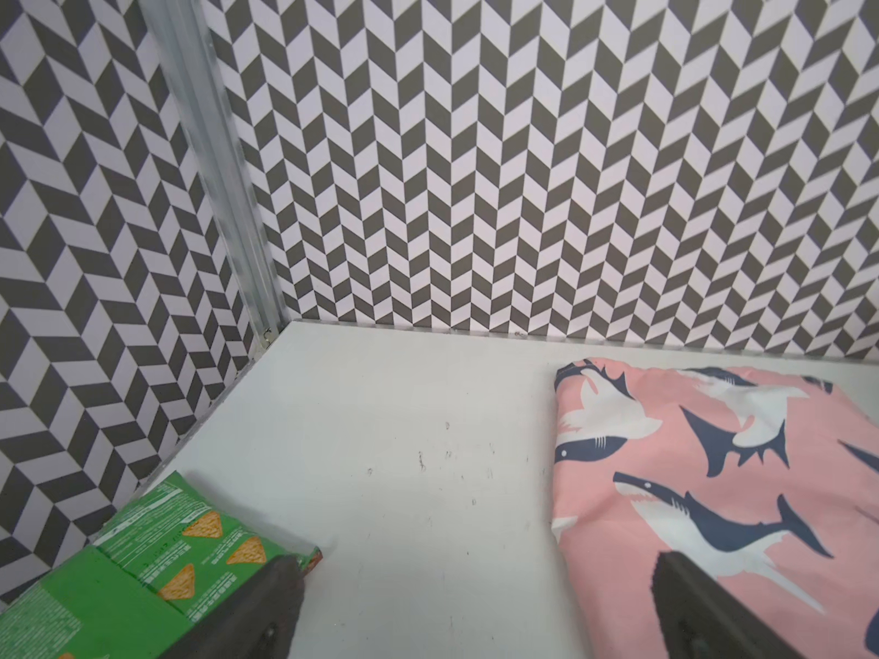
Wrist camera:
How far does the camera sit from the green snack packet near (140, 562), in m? 0.225 meters.
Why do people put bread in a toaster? They do it to make the bread warm, brown and crisp.
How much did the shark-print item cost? Can't tell from the photo.
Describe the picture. A green snack packet and a pink shark-print fabric item lie on a white surface, with black-and-white geometric patterned walls behind them and dark gripper tips at the bottom edge.
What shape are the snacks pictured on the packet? They are roughly triangular.
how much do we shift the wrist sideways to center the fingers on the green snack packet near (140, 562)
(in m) 0.187 meters to the left.
